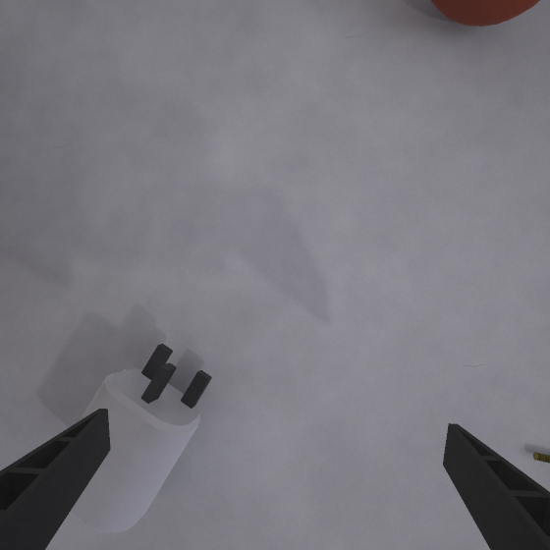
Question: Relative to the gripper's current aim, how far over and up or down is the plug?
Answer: 5.1 cm left / 1.8 cm down

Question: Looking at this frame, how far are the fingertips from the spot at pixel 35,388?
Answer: 14.1 cm

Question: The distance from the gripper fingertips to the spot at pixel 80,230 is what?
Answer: 14.7 cm

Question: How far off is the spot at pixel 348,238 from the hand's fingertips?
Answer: 9.4 cm

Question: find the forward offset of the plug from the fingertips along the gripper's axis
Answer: 2.1 cm

